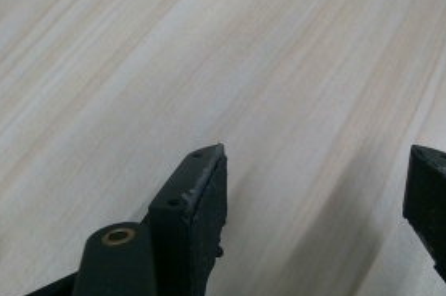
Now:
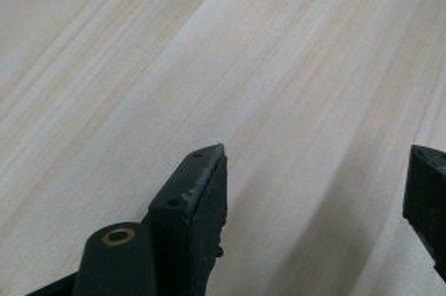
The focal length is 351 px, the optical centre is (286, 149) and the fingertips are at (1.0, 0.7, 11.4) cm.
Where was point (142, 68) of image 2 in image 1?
[143, 32]
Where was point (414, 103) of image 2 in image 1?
[416, 74]
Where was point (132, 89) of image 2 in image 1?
[134, 51]
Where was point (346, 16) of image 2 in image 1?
out of view
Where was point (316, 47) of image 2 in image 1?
[320, 14]
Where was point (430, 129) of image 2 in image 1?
[432, 99]
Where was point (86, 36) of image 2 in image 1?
out of view
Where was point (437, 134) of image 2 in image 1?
[438, 105]
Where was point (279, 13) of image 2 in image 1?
out of view
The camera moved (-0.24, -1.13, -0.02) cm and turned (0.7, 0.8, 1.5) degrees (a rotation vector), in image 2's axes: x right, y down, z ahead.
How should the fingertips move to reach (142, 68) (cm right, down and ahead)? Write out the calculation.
In image 1: (143, 32)
Lens distortion: small
Without the rotation = (143, 32) rotated by (-0.7, -0.8, -1.5) degrees = (135, 40)
Disparity in y = 40 - 68 = -28 px
Pixels from centre = 40 - 149 = -109 px
Depth = (focal length * move down - pixels from centre * move ahead) / disparity = (351 * (-1.13) - (-109) * (-0.02)) / (-28) = (-396.63 - 2.18) / (-28) = -398.81 / (-28) = 14.2 cm
Right of the camera = (x - centre x) * depth / focal length = (142 - 286) * 14.2 / 351 = -5.8 cm
Down from the camera = (y - centre y) * depth / focal length = (68 - 149) * 14.2 / 351 = -3.3 cm
Offset = (right, down, depth) - fingertips = (-5.8, -3.3, 14.2) - (1.0, 0.7, 11.4) = (-6.8, -4.0, 2.8) cm
Between the fingers? no
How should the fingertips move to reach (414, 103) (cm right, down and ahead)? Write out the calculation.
In image 1: (416, 74)
Lens distortion: small
Without the rotation = (416, 74) rotated by (-0.7, -0.8, -1.5) degrees = (408, 76)
Disparity in y = 76 - 103 = -27 px
Pixels from centre = 76 - 149 = -73 px
Depth = (focal length * move down - pixels from centre * move ahead) / disparity = (351 * (-1.13) - (-73) * (-0.02)) / (-27) = (-396.63 - 1.46) / (-27) = -398.09 / (-27) = 14.7 cm
Right of the camera = (x - centre x) * depth / focal length = (414 - 286) * 14.7 / 351 = 5.4 cm
Down from the camera = (y - centre y) * depth / focal length = (103 - 149) * 14.7 / 351 = -1.9 cm
Offset = (right, down, depth) - fingertips = (5.4, -1.9, 14.7) - (1.0, 0.7, 11.4) = (4.4, -2.6, 3.3) cm
Between the fingers? no
